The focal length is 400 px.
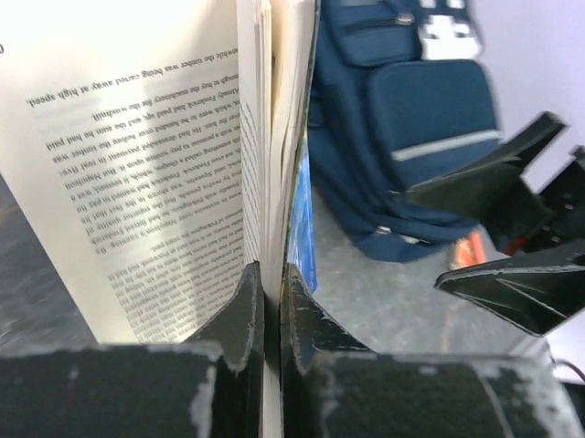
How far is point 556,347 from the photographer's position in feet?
2.671

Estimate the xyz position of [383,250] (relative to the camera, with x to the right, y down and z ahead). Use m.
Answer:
(0.112, 0.039, 0.491)

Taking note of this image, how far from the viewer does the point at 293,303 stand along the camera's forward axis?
0.331ft

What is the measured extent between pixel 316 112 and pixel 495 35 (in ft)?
1.974

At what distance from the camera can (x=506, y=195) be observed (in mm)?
328

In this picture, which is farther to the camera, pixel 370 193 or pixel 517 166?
pixel 370 193

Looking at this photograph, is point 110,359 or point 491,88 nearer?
point 110,359

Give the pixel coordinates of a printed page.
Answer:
(141, 164)

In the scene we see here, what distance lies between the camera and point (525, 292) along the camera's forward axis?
0.834 feet

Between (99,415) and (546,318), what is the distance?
0.976ft

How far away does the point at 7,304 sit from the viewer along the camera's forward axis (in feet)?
0.834

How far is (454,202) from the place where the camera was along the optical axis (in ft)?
1.091

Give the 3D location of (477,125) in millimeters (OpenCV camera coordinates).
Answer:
(233, -118, 504)

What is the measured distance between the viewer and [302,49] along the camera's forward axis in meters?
0.111

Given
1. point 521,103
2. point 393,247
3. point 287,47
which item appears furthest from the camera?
point 521,103

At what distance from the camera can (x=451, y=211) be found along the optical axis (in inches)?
13.30

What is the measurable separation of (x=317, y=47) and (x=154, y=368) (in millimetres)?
427

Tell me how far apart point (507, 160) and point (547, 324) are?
0.125 m
